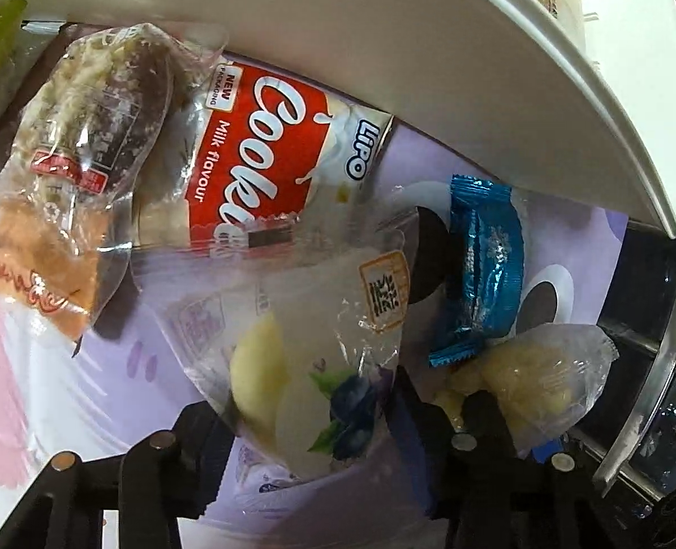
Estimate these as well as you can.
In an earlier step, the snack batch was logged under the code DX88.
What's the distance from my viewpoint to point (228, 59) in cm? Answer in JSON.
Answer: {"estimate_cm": 8.4}
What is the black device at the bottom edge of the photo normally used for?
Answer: It is used for gripping and picking up objects.
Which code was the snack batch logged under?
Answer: DX88
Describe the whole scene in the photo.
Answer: Several packaged snacks lie on a purple, cartoon-printed surface beside a curved pale wall. They include a red-and-white packet, a shiny blue wrapper and some clear plastic packages. A black gripper reaches in from the bottom of the view.
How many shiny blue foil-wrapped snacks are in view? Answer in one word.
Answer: One
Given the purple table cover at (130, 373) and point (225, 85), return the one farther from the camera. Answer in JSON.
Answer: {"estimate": "purple table cover at (130, 373)"}
